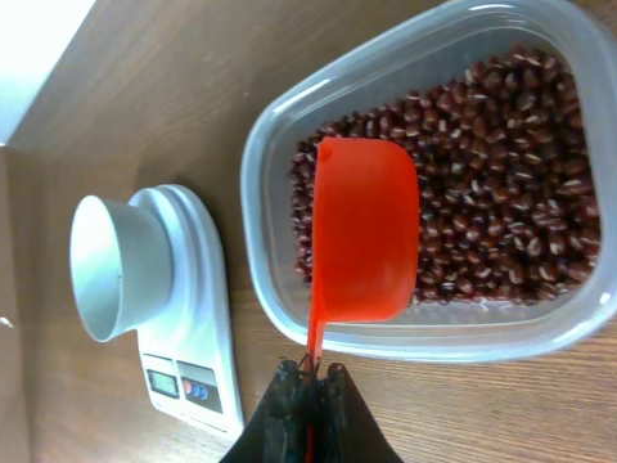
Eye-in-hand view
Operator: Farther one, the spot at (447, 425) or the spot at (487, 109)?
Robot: The spot at (447, 425).
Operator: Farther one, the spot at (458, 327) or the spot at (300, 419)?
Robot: The spot at (458, 327).
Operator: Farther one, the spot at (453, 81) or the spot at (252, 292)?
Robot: The spot at (252, 292).
